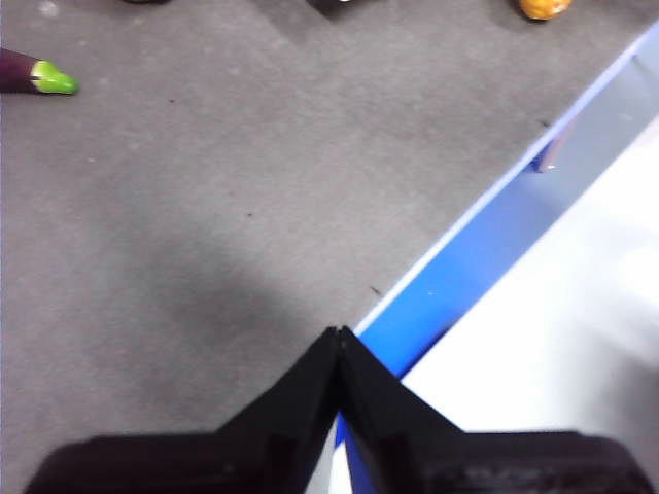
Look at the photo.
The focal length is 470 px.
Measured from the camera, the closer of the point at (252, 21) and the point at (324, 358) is the point at (324, 358).
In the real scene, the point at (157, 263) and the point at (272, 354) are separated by 0.112 m, point to point.
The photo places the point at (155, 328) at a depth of 0.332 m.
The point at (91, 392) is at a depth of 0.314 m.
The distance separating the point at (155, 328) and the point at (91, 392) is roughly 0.057 m.
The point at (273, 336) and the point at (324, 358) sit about 0.231 m from each other.
